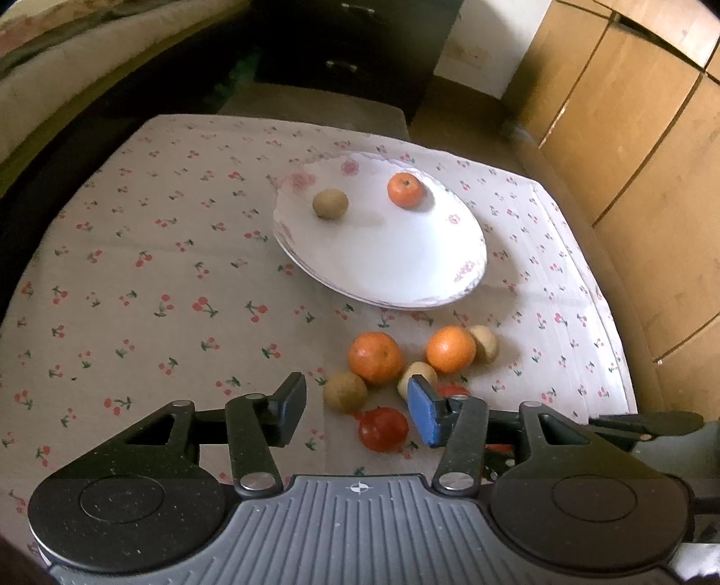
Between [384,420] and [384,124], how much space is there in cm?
43.6

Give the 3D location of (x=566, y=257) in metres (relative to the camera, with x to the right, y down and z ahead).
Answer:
(0.259, -0.058, 0.359)

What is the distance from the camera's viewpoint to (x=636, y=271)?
618 mm

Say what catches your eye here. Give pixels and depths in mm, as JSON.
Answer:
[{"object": "brown fruit", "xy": [344, 392], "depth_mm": 194}, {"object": "white plate", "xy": [405, 261], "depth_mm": 281}, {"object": "red fruit", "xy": [384, 429], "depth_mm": 183}]

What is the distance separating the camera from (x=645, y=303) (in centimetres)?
58.8

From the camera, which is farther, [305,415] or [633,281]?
[633,281]

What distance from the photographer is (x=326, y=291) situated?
251 mm

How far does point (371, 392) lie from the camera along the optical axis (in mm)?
216

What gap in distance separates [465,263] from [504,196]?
7.58 inches

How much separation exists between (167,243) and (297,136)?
0.216 metres

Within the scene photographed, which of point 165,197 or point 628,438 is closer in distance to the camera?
point 628,438

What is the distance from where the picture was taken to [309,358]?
21.9cm

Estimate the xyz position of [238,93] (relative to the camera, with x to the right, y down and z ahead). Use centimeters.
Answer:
(-18.8, -32.9, 42.9)

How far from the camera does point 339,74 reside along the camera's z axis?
0.862 metres

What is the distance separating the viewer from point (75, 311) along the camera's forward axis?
0.179 meters

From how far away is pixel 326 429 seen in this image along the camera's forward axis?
19.5 cm

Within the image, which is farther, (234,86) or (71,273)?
(234,86)

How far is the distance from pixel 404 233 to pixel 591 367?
23.3 centimetres
